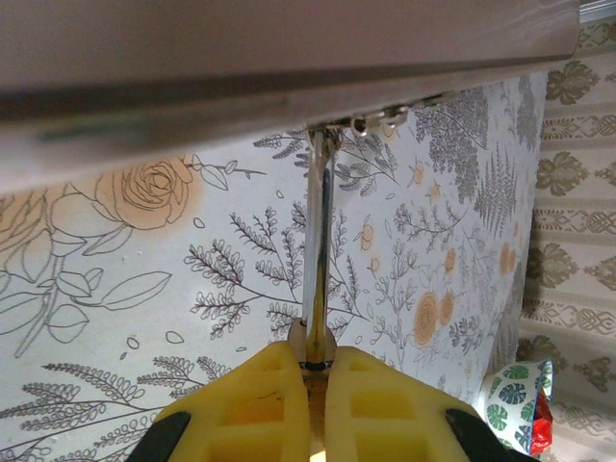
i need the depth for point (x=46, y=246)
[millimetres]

Around 90 millimeters.

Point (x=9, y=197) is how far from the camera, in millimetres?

Around 83 millimeters.

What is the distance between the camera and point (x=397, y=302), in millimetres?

Around 235 millimeters.

